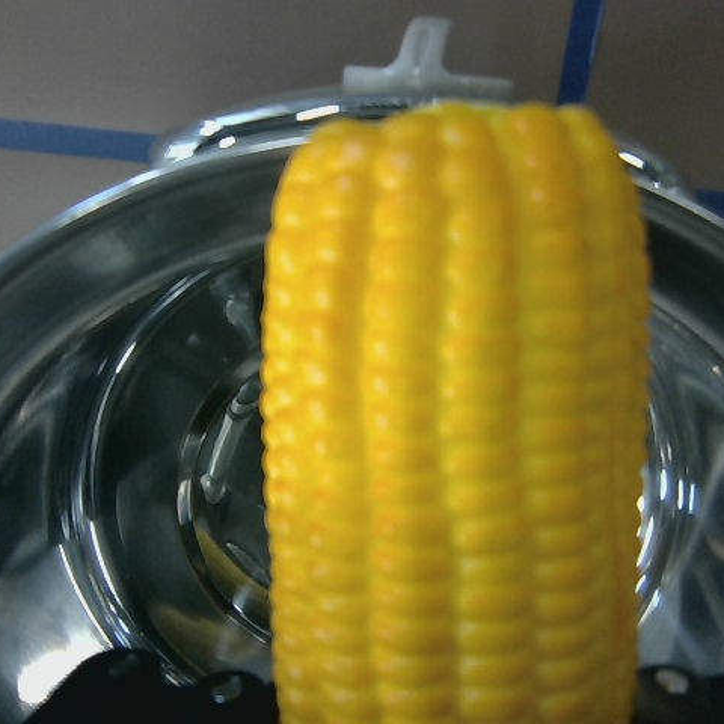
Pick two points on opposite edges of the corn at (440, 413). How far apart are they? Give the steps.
Real span ≈ 5.5 cm
Endpoints: (263, 413), (644, 413)
Span in the image = 644 - 263 = 381 px
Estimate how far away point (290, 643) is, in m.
0.10
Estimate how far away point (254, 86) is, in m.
0.24
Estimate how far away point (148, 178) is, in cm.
11.6
